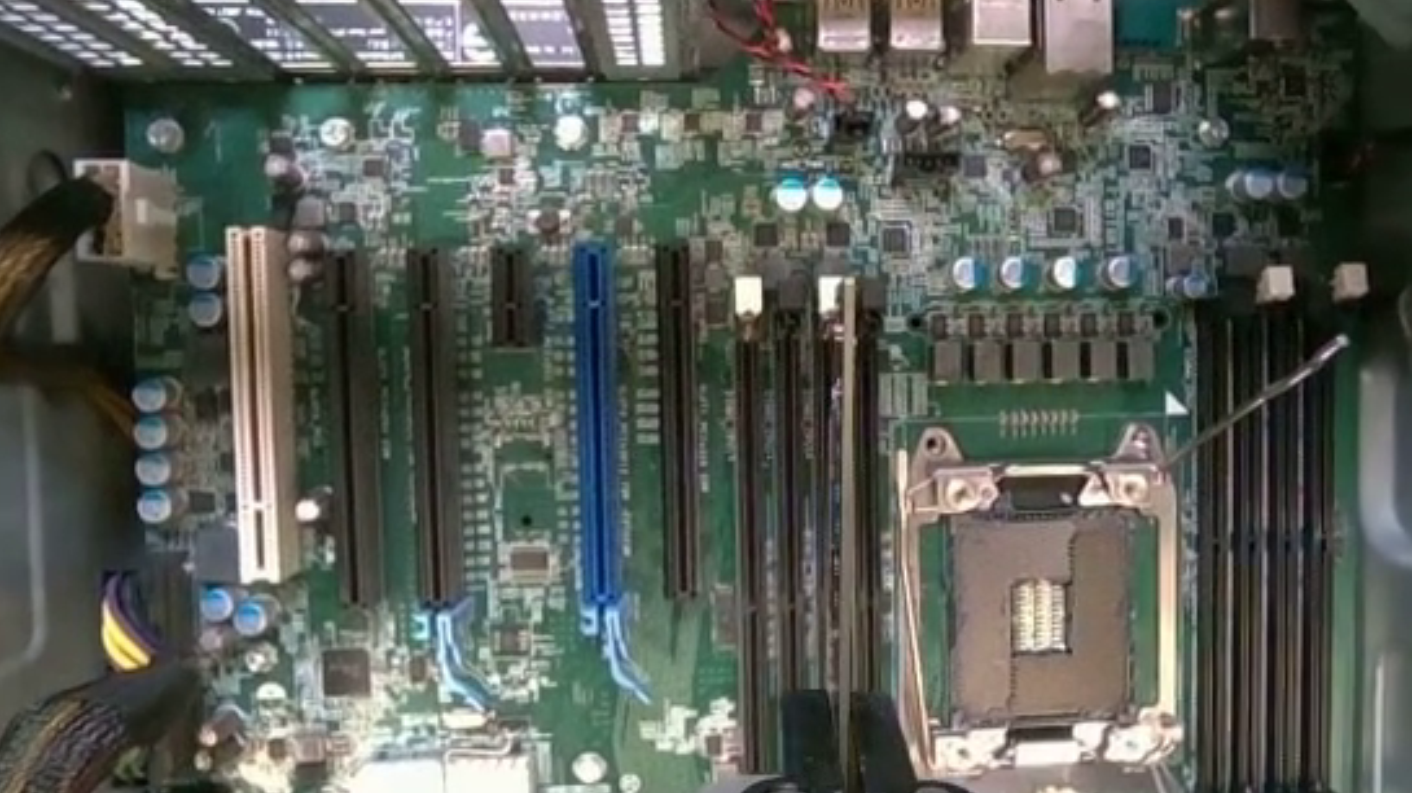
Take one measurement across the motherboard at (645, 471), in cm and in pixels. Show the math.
Physical size ≈ 31.4 cm
Opposite edges: (147, 520), (1351, 403)
Size in pixels = √((1351 − 147)² + (520 − 403)²) = 1210 px
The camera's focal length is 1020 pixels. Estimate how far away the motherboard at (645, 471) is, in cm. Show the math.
Distance from the camera = focal length × physical size / size in pixels = 1020 × 31.4 / 1210 = 26.5 cm
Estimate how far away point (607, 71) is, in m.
0.252
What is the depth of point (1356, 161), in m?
0.268
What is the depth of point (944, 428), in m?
0.270
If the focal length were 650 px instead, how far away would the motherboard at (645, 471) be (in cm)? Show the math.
Distance from the camera = focal length × physical size / size in pixels = 650 × 31.4 / 1210 = 16.9 cm
